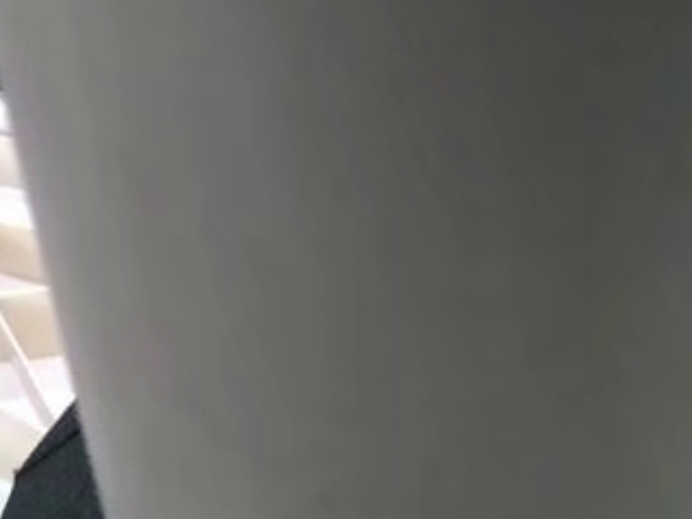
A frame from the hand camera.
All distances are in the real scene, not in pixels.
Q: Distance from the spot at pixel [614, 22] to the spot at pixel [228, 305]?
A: 3 cm.
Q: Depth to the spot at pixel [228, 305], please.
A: 5 cm.
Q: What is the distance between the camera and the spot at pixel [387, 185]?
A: 5 cm.
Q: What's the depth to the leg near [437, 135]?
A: 5 cm.
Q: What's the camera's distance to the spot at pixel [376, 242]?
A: 5 cm.
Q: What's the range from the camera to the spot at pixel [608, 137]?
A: 5 cm.
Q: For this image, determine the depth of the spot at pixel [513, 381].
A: 5 cm.
